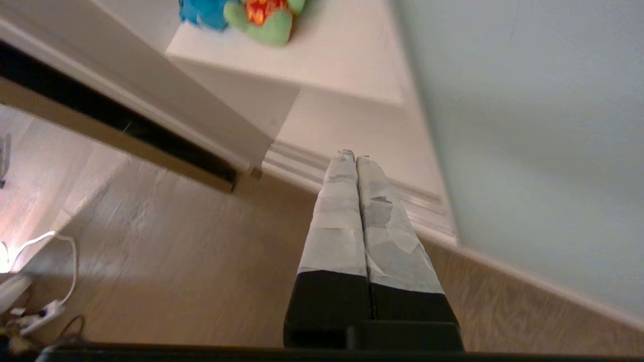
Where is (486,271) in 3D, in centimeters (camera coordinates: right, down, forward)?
(40.9, 22.1, 80.0)

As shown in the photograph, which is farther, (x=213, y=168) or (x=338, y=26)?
(x=213, y=168)

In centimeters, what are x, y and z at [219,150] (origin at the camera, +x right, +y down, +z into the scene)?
(-32.5, -10.2, 100.9)

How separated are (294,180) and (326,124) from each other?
0.204m

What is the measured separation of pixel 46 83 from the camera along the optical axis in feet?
2.230

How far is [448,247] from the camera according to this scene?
810 millimetres

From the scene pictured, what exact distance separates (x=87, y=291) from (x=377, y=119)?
141.0cm

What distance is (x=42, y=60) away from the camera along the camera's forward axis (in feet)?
2.050

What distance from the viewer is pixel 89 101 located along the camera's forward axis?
777mm

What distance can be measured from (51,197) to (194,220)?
1095 mm

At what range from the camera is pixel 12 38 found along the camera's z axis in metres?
0.567

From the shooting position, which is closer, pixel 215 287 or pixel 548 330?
pixel 548 330

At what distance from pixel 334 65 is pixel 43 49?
54.5 cm

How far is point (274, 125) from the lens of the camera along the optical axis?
105.6cm

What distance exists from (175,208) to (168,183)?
128 mm

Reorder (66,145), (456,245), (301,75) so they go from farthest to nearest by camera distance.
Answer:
(66,145), (456,245), (301,75)

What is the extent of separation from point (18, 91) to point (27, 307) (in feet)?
4.644

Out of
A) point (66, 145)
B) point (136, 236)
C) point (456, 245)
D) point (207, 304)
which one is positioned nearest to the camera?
point (456, 245)

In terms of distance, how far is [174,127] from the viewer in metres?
0.882

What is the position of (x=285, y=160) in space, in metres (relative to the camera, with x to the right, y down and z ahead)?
(-0.125, -0.075, 1.057)

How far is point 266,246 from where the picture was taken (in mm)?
1067

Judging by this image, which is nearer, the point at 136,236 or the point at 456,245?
the point at 456,245

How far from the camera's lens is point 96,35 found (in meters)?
0.608
